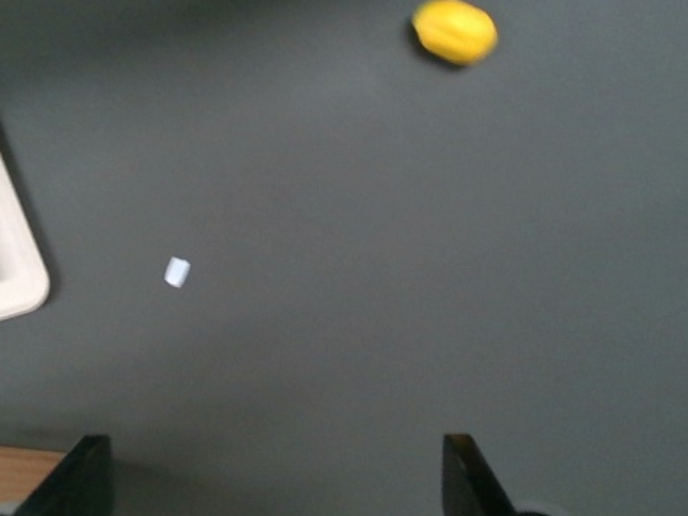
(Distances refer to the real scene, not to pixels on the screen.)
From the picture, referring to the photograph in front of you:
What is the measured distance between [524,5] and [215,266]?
40.6 centimetres

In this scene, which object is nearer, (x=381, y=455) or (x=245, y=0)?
(x=245, y=0)

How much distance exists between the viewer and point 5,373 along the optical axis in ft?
1.885

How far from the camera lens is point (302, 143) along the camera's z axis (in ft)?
1.870

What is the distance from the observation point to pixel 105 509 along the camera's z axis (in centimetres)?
13.4

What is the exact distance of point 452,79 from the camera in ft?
1.861

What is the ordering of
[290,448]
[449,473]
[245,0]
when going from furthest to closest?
[290,448] > [245,0] > [449,473]

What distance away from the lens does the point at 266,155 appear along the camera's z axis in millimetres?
567

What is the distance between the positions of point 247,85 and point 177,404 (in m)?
0.345

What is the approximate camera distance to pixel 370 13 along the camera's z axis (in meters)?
0.554

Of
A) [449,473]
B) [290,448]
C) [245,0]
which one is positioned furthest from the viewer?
[290,448]

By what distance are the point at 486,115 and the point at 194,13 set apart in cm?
30.9

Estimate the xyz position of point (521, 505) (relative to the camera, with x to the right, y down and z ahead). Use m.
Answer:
(0.203, 0.286, 0.662)

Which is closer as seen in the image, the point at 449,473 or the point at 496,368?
the point at 449,473

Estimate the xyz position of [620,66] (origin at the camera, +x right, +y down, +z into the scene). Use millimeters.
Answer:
(277, -194, 580)

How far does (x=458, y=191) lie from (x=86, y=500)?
0.513 meters

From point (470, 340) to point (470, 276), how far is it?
0.071 meters

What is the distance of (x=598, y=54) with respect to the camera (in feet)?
1.888

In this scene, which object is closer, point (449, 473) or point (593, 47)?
point (449, 473)

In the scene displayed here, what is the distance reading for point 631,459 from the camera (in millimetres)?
660

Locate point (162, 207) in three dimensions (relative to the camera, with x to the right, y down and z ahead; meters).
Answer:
(-0.188, -0.052, 0.570)

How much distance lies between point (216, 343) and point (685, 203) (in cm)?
52.0

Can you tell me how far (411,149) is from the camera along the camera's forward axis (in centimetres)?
57.7
